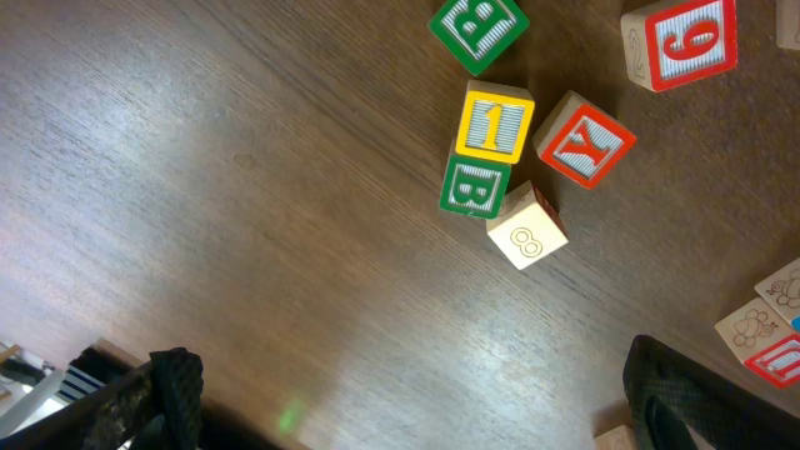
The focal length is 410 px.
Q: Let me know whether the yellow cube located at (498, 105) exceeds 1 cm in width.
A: yes
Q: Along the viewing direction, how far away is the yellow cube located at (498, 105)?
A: about 17.9 cm
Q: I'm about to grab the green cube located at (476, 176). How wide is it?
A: about 2.9 cm
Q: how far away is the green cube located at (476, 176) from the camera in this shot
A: about 19.6 cm
